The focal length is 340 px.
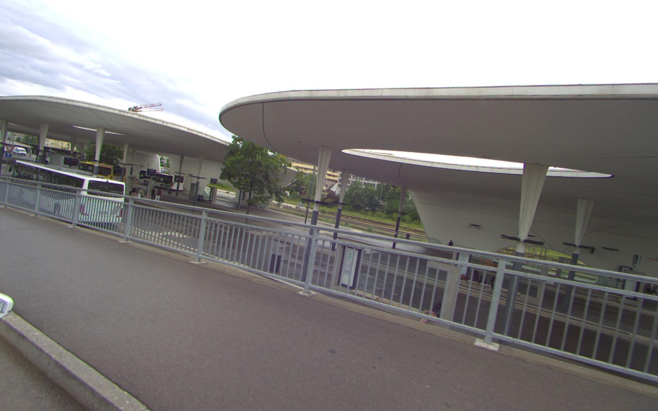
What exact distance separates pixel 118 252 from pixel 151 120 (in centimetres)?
2149

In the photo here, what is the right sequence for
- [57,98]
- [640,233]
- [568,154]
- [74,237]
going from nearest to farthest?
[74,237]
[568,154]
[57,98]
[640,233]

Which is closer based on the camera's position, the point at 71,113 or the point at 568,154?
the point at 568,154

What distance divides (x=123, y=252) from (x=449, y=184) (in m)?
22.9

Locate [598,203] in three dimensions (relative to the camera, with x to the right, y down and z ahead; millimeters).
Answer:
(16938, -647, 21357)

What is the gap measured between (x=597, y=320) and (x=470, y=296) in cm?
690

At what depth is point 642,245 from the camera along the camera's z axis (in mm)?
33898

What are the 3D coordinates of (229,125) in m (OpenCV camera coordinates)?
(-5.61, -4.78, 18.86)

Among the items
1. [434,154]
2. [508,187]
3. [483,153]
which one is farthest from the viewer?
[508,187]

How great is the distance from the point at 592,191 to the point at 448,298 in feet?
37.3

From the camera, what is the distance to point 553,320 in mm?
18337

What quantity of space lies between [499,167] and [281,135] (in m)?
13.3

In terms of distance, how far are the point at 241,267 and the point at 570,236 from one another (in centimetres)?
3629

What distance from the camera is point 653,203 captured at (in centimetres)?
1722

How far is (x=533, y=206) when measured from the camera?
12359 millimetres

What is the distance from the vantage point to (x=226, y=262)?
18386mm

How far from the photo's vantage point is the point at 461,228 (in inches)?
1687

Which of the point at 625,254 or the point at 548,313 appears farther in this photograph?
the point at 625,254

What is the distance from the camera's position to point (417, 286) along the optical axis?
69.5 ft

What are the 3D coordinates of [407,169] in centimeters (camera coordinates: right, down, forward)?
(540, -308, 2362)

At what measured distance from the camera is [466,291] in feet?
69.3

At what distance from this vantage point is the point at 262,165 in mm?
30499

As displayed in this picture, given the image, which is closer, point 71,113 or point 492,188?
point 492,188
